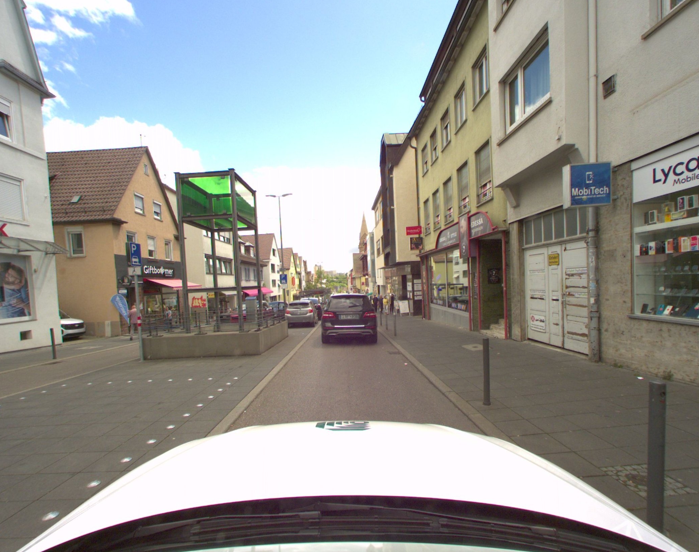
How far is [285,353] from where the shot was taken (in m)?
8.78

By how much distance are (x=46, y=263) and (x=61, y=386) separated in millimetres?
10498

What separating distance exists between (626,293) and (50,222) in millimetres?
19291

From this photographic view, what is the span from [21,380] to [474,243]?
12907mm

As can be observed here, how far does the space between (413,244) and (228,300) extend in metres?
25.5

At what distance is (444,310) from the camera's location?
49.9ft

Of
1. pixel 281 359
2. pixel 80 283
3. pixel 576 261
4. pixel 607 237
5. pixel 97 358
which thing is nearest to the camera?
pixel 607 237

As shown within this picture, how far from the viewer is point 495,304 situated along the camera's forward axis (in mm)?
11067

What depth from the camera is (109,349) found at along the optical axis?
12332mm

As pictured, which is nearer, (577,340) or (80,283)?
(577,340)

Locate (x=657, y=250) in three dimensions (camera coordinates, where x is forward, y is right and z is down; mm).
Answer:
(5038, 4558, -352)

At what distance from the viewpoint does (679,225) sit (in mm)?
4925

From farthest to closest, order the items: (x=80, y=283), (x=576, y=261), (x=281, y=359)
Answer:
1. (x=80, y=283)
2. (x=281, y=359)
3. (x=576, y=261)

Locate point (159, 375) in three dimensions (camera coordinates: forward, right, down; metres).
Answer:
(6.59, -3.99, 2.05)

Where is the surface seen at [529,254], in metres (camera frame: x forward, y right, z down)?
(8.51, 4.55, -0.53)

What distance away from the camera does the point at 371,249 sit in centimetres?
5074

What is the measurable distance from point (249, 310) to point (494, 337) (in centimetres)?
931

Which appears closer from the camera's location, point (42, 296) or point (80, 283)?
point (42, 296)

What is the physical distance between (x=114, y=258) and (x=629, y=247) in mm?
21108

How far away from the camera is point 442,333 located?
11963mm

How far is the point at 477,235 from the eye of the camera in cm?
1041

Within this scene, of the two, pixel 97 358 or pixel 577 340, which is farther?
pixel 97 358

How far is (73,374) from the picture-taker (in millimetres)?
7539
